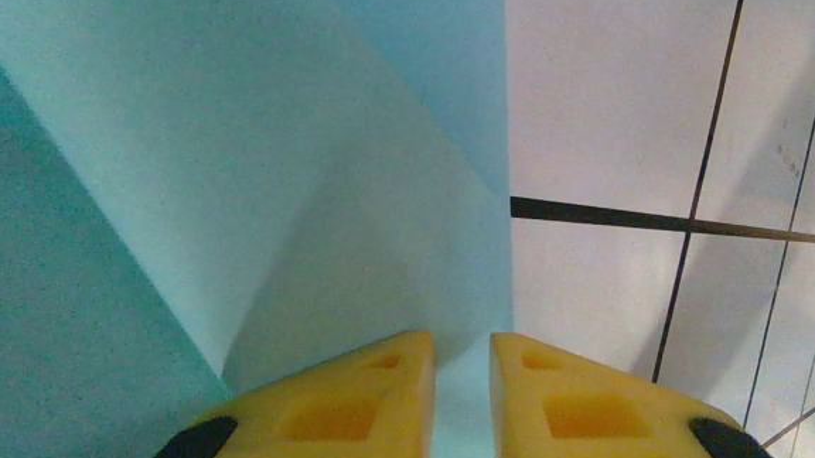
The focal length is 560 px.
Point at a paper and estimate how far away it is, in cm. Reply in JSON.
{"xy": [252, 24], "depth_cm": 6.6}
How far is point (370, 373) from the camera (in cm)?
7.5
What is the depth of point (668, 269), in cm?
15.7
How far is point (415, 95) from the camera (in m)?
0.084
